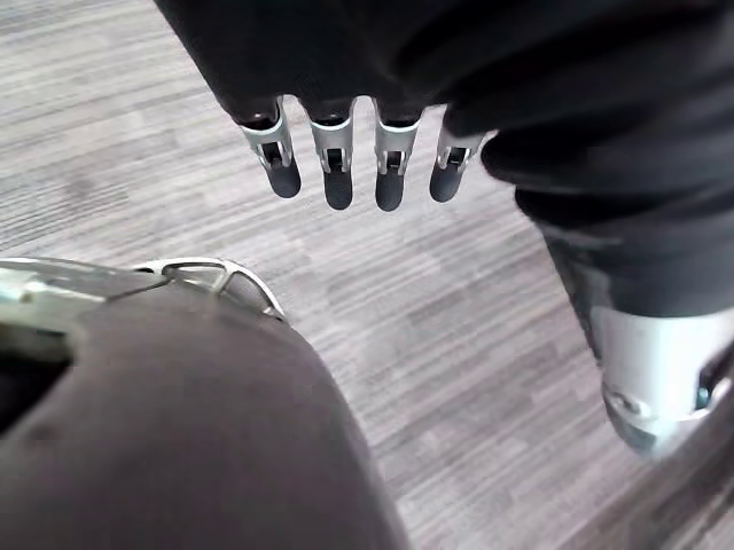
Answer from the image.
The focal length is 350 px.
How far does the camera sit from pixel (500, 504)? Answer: Estimated at 628 mm.
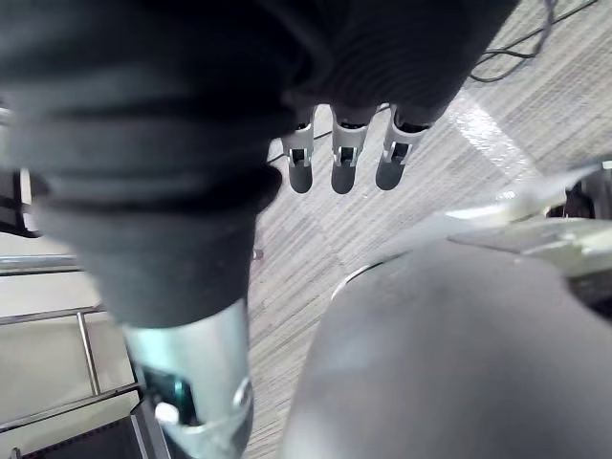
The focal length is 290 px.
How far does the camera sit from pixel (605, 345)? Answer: Estimated at 97 mm.
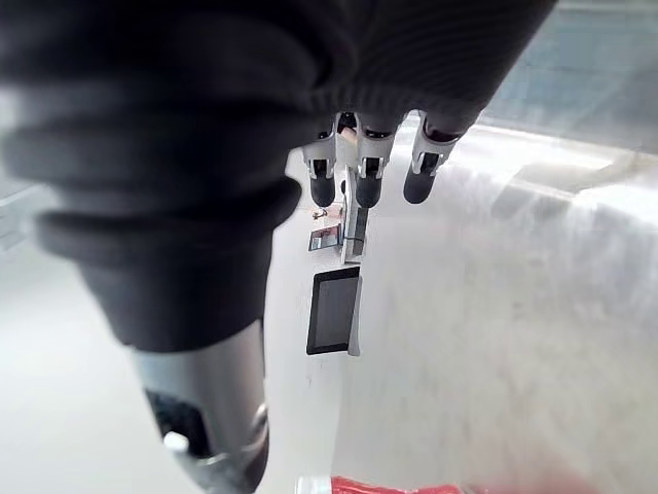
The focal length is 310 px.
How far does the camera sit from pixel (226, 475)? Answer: Estimated at 75 mm.
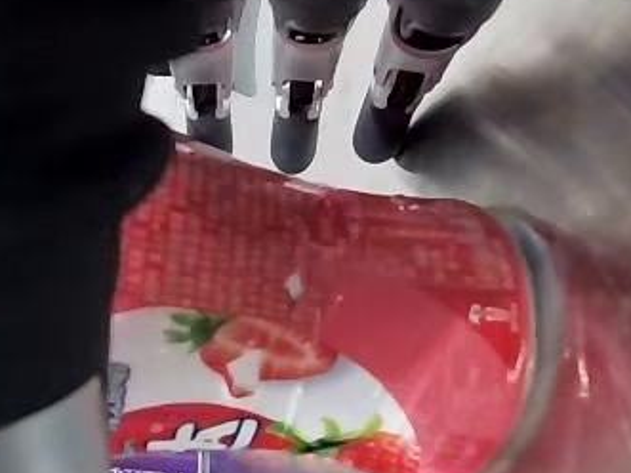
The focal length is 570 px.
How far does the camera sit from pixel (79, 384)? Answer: Estimated at 62 mm.
